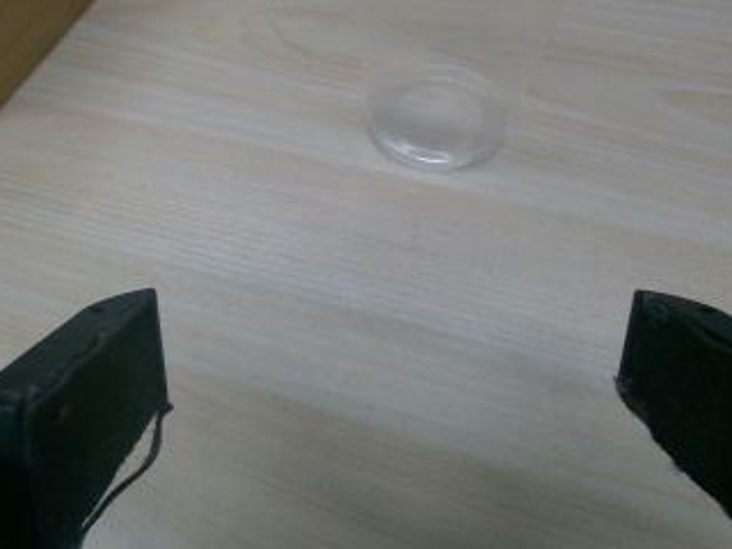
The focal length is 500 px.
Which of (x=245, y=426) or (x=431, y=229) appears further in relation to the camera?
(x=431, y=229)

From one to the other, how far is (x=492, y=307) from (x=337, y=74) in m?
0.110

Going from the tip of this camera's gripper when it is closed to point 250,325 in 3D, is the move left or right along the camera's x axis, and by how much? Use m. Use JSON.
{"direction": "left", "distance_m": 0.037}

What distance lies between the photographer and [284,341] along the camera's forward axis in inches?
5.41

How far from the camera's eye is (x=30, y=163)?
0.169 metres

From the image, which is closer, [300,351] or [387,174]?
[300,351]

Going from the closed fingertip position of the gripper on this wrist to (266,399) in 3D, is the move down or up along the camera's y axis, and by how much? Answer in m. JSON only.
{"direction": "down", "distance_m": 0.024}

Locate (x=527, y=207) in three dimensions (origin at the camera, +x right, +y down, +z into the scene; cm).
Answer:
(5.1, -2.2, 16.1)

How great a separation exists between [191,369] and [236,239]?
0.141 feet

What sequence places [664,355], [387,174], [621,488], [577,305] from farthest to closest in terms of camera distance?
1. [387,174]
2. [577,305]
3. [621,488]
4. [664,355]

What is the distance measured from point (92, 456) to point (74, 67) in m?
0.186

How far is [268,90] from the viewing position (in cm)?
18.7

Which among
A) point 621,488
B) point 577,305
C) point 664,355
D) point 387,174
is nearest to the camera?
point 664,355

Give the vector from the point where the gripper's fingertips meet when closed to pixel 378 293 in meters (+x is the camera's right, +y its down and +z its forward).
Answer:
(-0.001, -0.003, 0.032)

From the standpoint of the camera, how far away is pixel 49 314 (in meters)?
0.141

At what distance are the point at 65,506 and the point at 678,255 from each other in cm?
16.5

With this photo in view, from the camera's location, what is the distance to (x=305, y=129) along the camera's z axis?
177 millimetres

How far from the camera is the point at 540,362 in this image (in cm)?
13.6

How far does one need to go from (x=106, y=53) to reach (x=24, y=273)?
0.104 metres

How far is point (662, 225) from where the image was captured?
15.8 centimetres

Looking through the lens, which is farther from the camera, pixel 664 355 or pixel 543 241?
pixel 543 241

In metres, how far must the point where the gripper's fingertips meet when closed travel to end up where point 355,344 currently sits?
0.028

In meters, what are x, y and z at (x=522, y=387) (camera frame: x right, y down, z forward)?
(0.041, 0.030, 0.132)

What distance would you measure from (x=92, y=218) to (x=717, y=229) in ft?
0.649

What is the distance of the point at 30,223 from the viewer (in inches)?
6.17

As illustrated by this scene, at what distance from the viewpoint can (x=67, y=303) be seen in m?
0.143

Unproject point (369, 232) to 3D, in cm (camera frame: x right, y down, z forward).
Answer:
(0.1, -1.3, 15.5)
